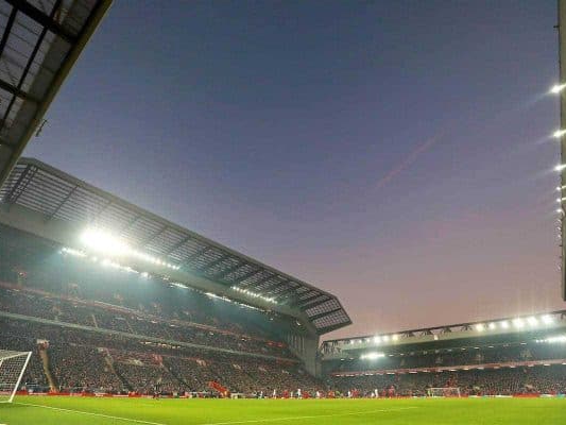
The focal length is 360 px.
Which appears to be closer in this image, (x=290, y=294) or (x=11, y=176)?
(x=11, y=176)

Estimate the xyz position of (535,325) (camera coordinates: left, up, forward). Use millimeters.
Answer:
(-40307, -18020, 56384)

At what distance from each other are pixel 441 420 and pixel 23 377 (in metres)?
34.6

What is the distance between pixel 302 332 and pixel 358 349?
39.6 ft

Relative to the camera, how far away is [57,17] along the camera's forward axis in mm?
10248

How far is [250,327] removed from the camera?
72.9 m

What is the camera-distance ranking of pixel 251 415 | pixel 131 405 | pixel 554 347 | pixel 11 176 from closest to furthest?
pixel 251 415 → pixel 131 405 → pixel 11 176 → pixel 554 347

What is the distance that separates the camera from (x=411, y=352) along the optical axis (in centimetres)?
7166

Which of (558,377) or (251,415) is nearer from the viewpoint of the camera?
(251,415)

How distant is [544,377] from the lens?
53898 mm

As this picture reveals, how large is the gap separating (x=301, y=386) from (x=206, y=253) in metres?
29.8

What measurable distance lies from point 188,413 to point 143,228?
107ft

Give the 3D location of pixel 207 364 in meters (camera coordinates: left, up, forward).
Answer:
(11.18, -22.68, 54.19)

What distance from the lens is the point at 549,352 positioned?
5738 cm

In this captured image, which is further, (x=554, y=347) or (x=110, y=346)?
(x=554, y=347)

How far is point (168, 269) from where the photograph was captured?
52.9 m

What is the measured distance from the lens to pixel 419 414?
15.7m

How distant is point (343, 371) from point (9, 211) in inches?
2555

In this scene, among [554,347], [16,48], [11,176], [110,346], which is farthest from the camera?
[554,347]

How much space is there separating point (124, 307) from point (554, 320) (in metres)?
65.4

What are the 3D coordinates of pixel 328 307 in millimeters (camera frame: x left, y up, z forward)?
(-9094, -18822, 71376)

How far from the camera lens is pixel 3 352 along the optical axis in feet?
94.3

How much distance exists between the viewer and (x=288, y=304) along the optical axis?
70.5 meters
